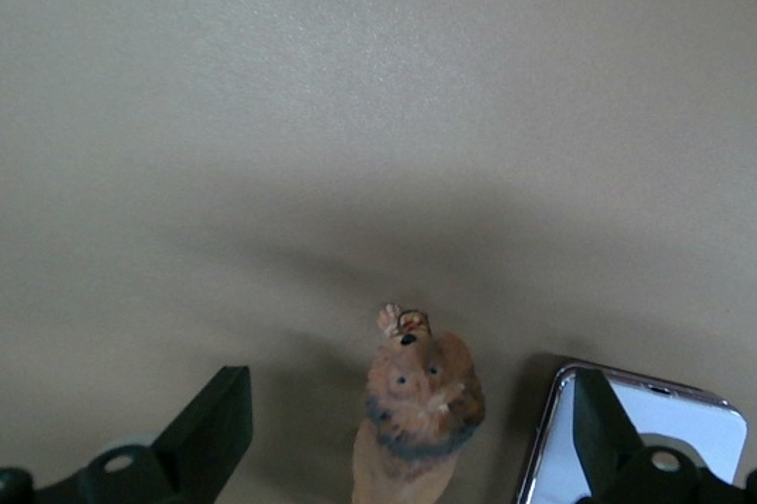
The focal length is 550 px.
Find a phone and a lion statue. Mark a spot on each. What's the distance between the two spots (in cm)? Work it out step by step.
Phone: pixel (671, 429), depth ~ 20.6 cm
Lion statue: pixel (416, 412), depth ~ 13.2 cm
Difference in the image plane ~ 10.0 cm
Depth difference = 20.6 - 13.2 = 7.4 cm
Distance = sqrt(difference in the image plane**2 + depth difference**2) = sqrt(10.0**2 + 7.4**2) = 12.4 cm
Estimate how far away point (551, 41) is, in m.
0.20
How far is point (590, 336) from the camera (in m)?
0.21
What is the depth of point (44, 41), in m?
0.19
